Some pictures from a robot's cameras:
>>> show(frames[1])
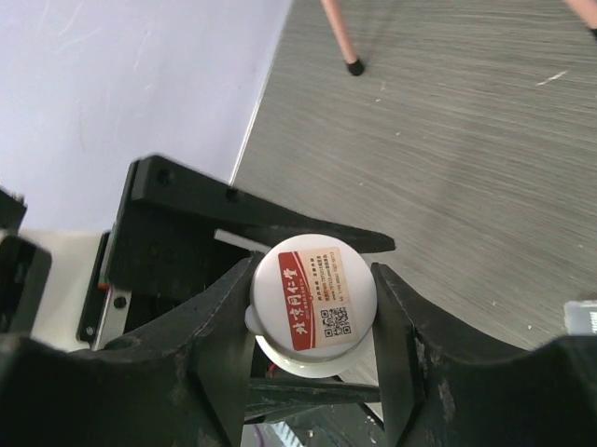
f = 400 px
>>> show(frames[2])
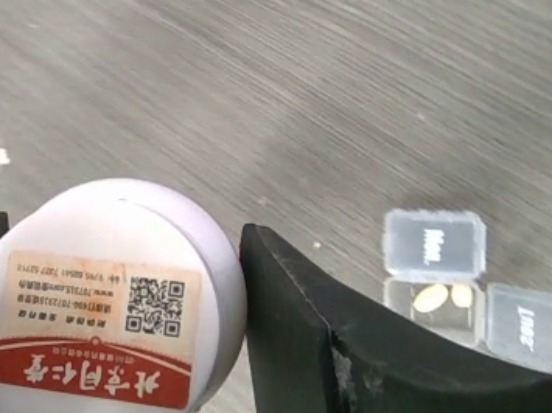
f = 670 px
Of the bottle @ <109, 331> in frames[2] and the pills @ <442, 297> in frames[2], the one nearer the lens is the bottle.
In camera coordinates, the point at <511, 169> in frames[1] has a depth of 0.350 m.
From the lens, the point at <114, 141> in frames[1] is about 0.632 m away.
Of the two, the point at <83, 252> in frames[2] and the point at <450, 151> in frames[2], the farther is the point at <450, 151> in frames[2].
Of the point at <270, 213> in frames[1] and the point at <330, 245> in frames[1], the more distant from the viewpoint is the point at <270, 213> in frames[1].
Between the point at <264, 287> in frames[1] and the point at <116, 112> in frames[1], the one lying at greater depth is the point at <116, 112> in frames[1].
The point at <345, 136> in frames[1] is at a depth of 0.508 m.
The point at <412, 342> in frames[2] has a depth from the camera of 0.088 m.
